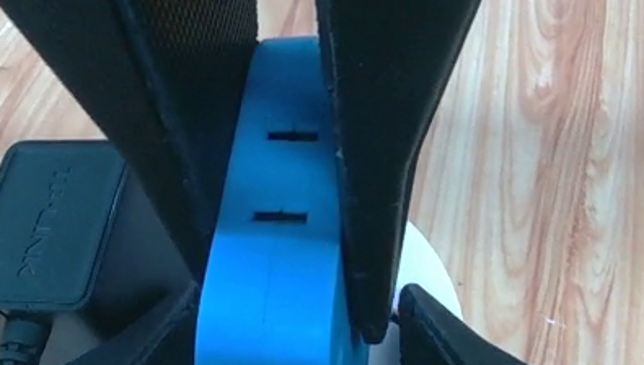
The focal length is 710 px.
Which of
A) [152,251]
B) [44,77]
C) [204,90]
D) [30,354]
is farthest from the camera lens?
[44,77]

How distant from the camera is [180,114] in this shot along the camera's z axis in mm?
76

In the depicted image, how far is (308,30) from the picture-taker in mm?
257

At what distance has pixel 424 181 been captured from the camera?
0.693 feet

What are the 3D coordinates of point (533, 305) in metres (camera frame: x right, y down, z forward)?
(0.055, 0.032, 0.184)

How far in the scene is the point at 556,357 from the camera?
0.573 feet

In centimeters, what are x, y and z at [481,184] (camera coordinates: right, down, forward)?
(4.7, 0.1, 20.8)

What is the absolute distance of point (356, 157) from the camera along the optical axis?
0.07 m

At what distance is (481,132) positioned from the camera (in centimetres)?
22.0

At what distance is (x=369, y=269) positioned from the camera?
0.291 ft

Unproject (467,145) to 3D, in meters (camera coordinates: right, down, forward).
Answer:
(0.044, -0.011, 0.218)

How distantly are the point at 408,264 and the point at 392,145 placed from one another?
0.09 meters

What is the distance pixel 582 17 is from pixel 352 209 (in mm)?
198

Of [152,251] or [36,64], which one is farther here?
[36,64]

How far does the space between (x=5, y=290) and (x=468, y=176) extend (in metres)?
0.14

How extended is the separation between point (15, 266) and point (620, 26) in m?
0.21

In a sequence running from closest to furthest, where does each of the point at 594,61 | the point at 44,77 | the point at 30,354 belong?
1. the point at 30,354
2. the point at 594,61
3. the point at 44,77

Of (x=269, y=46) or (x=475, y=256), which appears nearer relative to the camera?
(x=269, y=46)

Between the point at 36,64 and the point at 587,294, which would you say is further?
the point at 36,64

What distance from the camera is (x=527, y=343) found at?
0.18 meters

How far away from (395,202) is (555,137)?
0.496 ft

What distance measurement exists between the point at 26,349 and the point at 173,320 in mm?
24

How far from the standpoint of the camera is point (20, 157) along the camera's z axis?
125 mm
